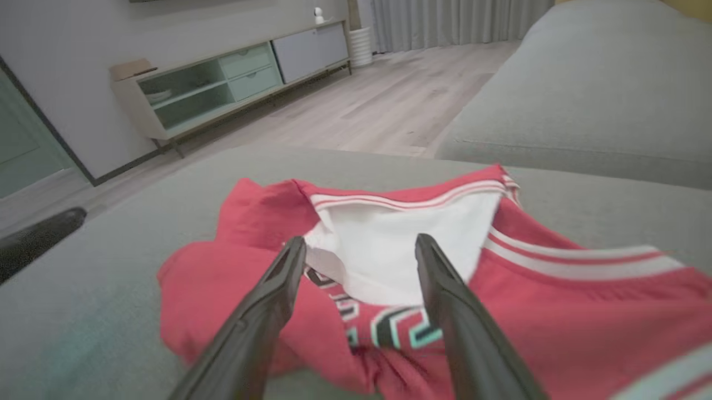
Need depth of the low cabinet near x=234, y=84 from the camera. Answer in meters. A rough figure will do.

Looks like 1.92 m.

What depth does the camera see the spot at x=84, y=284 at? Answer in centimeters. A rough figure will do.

27 cm from the camera.

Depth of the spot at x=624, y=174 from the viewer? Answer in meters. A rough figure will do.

About 0.33 m from the camera.

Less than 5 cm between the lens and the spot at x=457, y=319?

No

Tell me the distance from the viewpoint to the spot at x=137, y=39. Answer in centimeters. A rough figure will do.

165 cm, roughly.

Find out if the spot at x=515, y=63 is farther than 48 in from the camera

No

